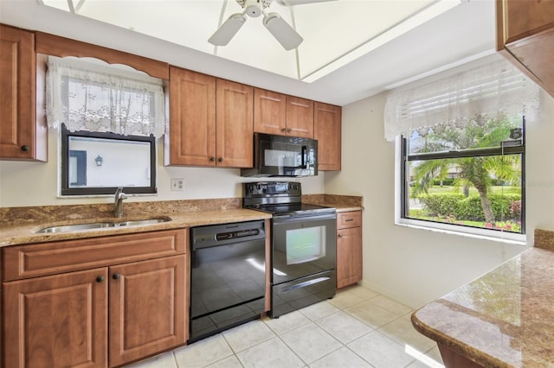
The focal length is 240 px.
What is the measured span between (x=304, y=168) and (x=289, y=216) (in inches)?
24.5

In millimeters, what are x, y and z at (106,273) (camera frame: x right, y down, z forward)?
(-1043, 547, 1458)

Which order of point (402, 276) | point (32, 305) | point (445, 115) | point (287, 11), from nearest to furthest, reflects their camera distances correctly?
point (32, 305), point (287, 11), point (445, 115), point (402, 276)

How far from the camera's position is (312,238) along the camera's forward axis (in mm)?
2355

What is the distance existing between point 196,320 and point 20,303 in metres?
0.99

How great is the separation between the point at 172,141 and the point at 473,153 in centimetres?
245

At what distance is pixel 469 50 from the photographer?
1.71 m

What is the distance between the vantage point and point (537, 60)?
0.57 metres

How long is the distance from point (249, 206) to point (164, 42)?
159cm

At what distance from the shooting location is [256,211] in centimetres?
230

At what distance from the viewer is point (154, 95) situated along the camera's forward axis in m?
2.03

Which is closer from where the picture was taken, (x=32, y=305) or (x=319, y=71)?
(x=32, y=305)

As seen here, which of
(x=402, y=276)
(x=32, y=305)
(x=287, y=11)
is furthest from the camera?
(x=402, y=276)

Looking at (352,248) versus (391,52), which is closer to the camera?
(391,52)

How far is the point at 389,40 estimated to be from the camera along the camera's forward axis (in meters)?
1.56

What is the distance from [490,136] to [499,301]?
167cm

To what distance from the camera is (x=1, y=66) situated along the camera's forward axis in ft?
4.72

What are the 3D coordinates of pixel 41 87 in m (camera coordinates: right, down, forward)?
(-1.58, -0.65, 1.60)

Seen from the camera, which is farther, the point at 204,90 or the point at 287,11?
the point at 204,90

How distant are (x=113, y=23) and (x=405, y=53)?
6.32 feet

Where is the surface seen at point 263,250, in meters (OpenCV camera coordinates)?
(-0.11, 0.57, 2.04)

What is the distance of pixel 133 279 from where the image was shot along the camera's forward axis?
5.04ft

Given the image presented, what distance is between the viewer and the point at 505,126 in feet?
5.80
